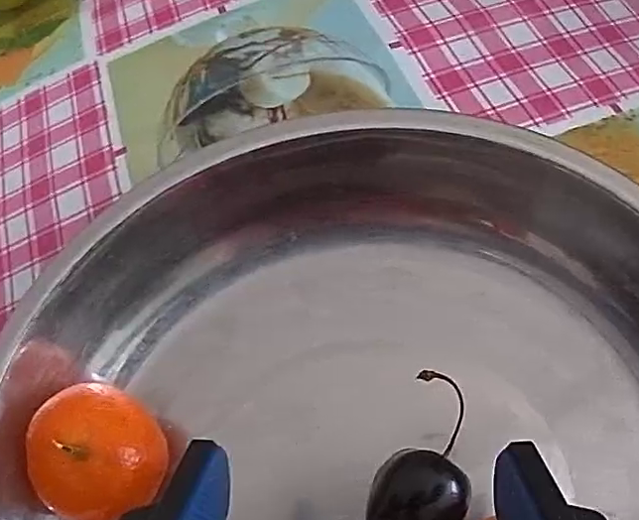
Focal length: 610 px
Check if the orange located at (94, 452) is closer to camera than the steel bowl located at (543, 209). yes
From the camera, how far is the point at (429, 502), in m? approx. 0.134 meters
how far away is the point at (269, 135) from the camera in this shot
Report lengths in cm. approx. 18.1 centimeters
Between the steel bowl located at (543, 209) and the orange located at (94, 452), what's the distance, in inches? approx. 5.6 inches
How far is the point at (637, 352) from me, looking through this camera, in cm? approx. 15.9 centimeters
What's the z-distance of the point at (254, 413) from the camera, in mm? approx. 176 millimeters
